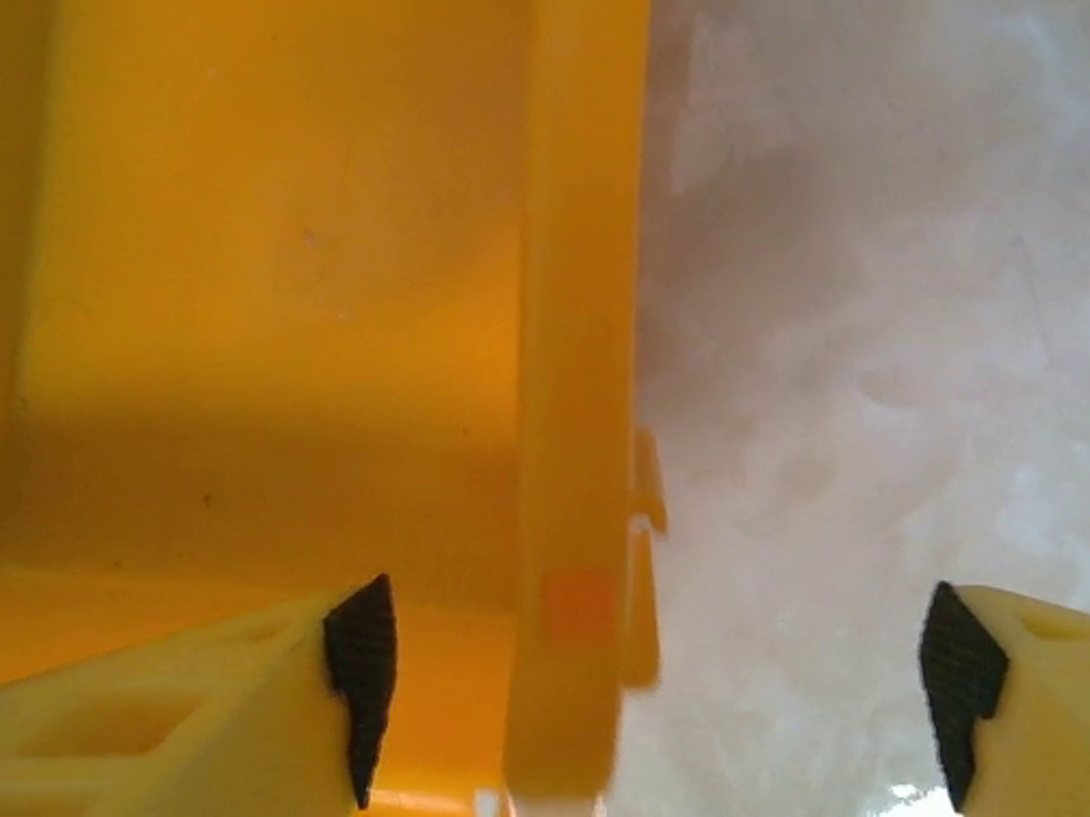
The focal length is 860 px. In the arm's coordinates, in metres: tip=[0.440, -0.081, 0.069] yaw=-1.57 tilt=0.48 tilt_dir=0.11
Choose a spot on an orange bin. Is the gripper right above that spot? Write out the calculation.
Orange bin: pixel (300, 35)
Spot straight below the gripper: (656, 628)
Gap right in the picture: about -0.066 m
Gap up in the picture: about 0.086 m
Picture right, in the arm's axes = (cos(yaw), sin(yaw)) = (cos(-1.57), sin(-1.57)) = (0.001, -1.000)
Picture up, in the arm's axes = (-sin(yaw), cos(yaw)) = (1.000, 0.001)
Move = gap right * picture right + gap up * picture up = -0.066 * (0.001, -1.000) + 0.086 * (1.000, 0.001) = (0.086, 0.066) m
Goal = tip + move = (0.440, -0.081) + (0.086, 0.066) = (0.526, -0.015) m
Distance to move = sqrt(0.086^2 + 0.066^2) = 0.108 m
Lined up (within 0.02 m)? 0.108 >= 0.02, so no
